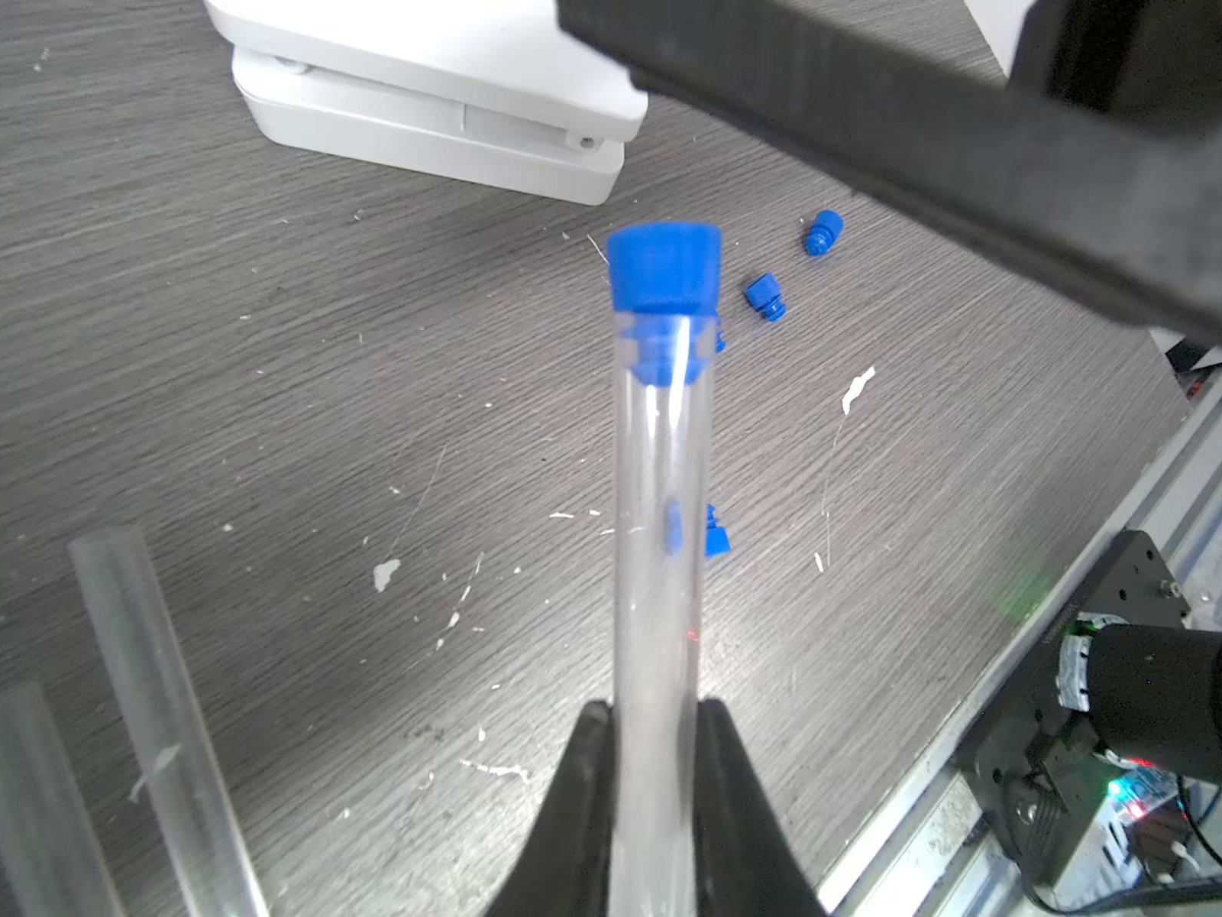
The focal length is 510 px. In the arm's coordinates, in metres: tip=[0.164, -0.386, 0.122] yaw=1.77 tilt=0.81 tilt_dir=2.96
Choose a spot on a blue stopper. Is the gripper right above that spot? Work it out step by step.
Blue stopper: at (826, 227)
Going straight down, the gripper lands at: (532, 666)
Gap right in the picture: about 0.147 m
Gap up in the picture: about 0.207 m
Picture right, in the arm's axes = (cos(yaw), sin(yaw)) = (cos(1.77), sin(1.77)) = (-0.198, 0.980)
Picture up, in the arm's axes = (-sin(yaw), cos(yaw)) = (-0.980, -0.198)
Move = gap right * picture right + gap up * picture up = 0.147 * (-0.198, 0.980) + 0.207 * (-0.980, -0.198) = (-0.232, 0.103) m
Target = tip + move = (0.164, -0.386) + (-0.232, 0.103) = (-0.068, -0.283) m
Length of the move = sqrt((-0.232)^2 + 0.103^2) = 0.254 m
Lined up (within 0.02 m)? 0.254 >= 0.02, so no
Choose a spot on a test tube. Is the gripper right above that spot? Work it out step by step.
Test tube: at (129, 622)
Going straight down, the gripper lands at: (532, 666)
Gap right in the picture: about -0.122 m
Gap up in the picture: about 0.016 m
Picture right, in the arm's axes = (cos(yaw), sin(yaw)) = (cos(1.77), sin(1.77)) = (-0.198, 0.980)
Picture up, in the arm's axes = (-sin(yaw), cos(yaw)) = (-0.980, -0.198)
Move = gap right * picture right + gap up * picture up = -0.122 * (-0.198, 0.980) + 0.016 * (-0.980, -0.198) = (0.008, -0.123) m
Target = tip + move = (0.164, -0.386) + (0.008, -0.123) = (0.172, -0.509) m
Length of the move = sqrt(0.008^2 + (-0.123)^2) = 0.123 m
Lined up (within 0.02 m)? 0.123 >= 0.02, so no
